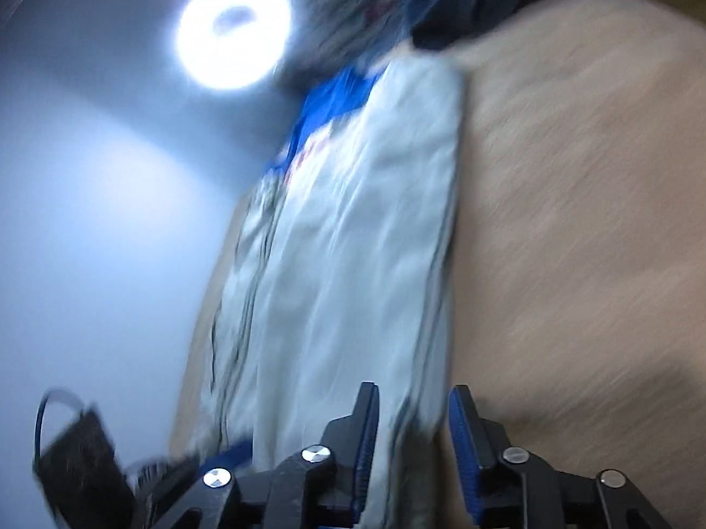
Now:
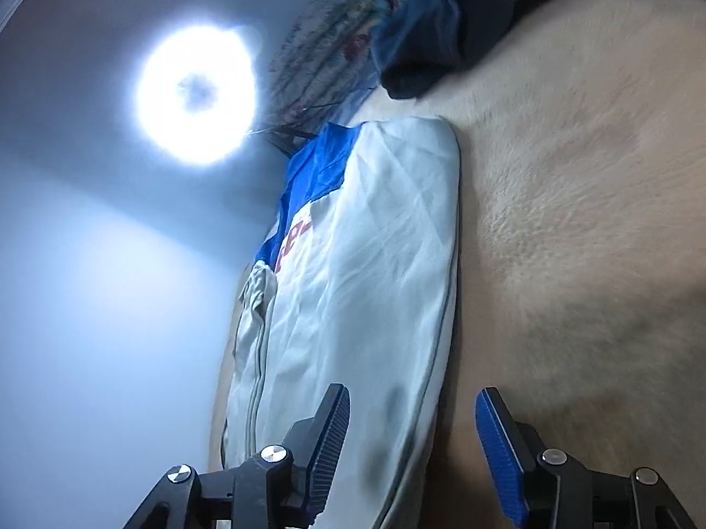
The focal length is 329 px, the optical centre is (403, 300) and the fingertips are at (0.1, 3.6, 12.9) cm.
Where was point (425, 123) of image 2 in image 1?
[440, 72]
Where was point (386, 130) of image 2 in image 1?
[407, 72]
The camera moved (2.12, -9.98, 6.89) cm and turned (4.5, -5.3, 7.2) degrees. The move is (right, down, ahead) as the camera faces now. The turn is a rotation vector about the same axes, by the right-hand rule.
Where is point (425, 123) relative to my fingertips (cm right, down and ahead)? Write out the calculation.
Match in image 1: (440, 72)
Lens distortion: too large to triangulate
Depth ~ 23.2 cm
Right of the camera ~ 1.7 cm
Down from the camera ~ -14.0 cm
Offset = (right, down, depth) - fingertips = (1.7, -14.0, 23.2) - (0.1, 3.6, 12.9) = (1.6, -17.6, 10.3) cm
If I closed now, would that point be between the fingertips? no
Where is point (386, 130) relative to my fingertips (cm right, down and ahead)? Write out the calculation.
Match in image 1: (407, 72)
Lens distortion: too large to triangulate
Depth ~ 26.8 cm
Right of the camera ~ -1.5 cm
Down from the camera ~ -15.3 cm
Offset = (right, down, depth) - fingertips = (-1.5, -15.3, 26.8) - (0.1, 3.6, 12.9) = (-1.6, -18.9, 13.9) cm
If I closed now, would that point be between the fingertips? no
